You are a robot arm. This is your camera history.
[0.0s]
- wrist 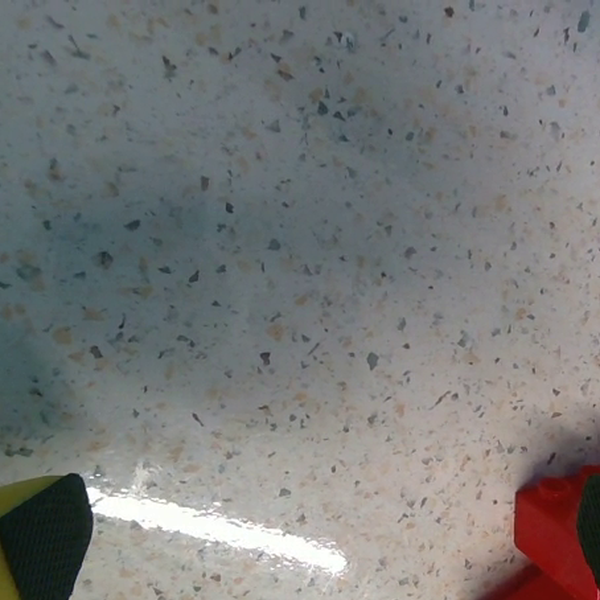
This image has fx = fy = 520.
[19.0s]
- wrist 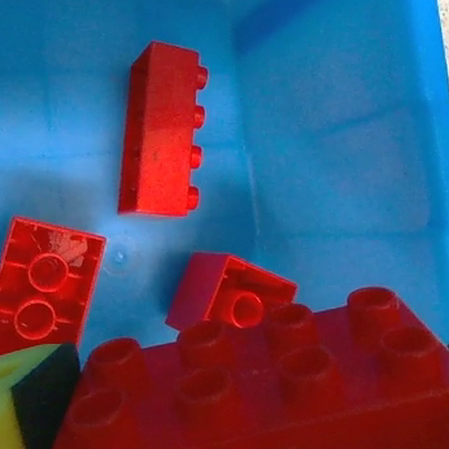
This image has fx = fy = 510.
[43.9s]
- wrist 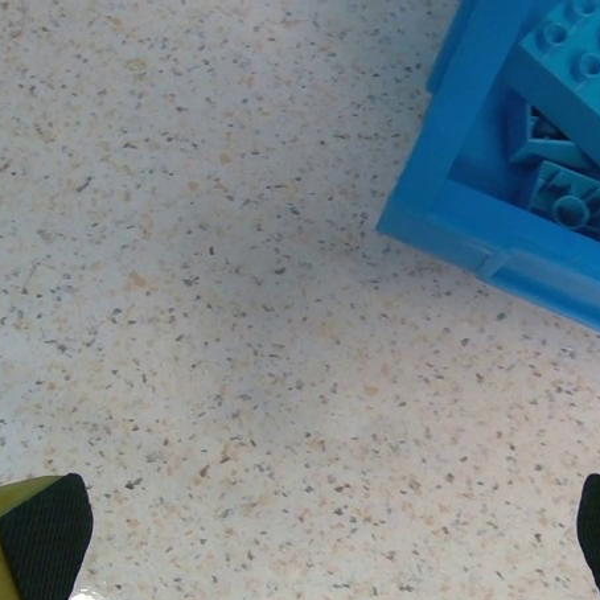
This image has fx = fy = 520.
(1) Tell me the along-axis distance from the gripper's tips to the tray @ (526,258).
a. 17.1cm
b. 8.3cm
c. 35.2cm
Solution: b. 8.3cm
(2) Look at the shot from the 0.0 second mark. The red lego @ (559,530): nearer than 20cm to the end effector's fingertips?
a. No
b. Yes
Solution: b. Yes
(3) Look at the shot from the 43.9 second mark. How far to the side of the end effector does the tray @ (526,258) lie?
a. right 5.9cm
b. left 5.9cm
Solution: a. right 5.9cm
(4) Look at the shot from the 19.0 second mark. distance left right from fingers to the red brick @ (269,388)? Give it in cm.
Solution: right 0.1cm
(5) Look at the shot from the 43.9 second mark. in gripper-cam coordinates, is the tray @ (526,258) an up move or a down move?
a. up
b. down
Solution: a. up
